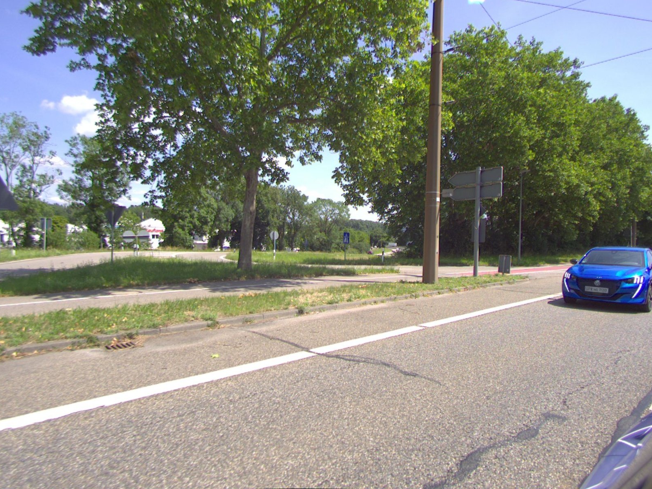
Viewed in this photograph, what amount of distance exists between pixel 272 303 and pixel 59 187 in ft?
171

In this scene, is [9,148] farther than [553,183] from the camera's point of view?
Yes

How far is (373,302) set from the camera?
9.92m

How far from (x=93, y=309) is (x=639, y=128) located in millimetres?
54713

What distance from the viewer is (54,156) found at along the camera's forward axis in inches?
1614

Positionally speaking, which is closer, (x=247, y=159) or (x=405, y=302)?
(x=405, y=302)

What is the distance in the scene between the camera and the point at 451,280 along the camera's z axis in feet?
47.3

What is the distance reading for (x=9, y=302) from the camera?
26.1ft

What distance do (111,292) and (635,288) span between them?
1196cm

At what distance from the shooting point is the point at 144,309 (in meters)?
7.29

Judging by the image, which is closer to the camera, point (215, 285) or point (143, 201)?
point (215, 285)

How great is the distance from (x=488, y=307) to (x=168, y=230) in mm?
63424

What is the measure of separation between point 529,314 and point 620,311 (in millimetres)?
2461

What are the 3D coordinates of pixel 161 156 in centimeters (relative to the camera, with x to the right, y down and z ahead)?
(-630, -325, 1516)

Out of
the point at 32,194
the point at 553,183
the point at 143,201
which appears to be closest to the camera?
the point at 143,201

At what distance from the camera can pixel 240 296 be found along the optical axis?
9.02 meters

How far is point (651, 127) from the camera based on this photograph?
44.7m

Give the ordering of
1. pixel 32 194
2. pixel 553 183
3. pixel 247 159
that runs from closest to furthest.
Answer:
1. pixel 247 159
2. pixel 553 183
3. pixel 32 194

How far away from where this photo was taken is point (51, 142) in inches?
1641

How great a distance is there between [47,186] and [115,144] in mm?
35643

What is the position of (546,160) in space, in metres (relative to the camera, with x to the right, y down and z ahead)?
(15.18, -5.59, 28.69)

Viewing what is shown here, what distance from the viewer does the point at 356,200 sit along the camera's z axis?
18.0 metres

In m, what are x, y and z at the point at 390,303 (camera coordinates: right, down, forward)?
(1.55, 1.39, 9.97)
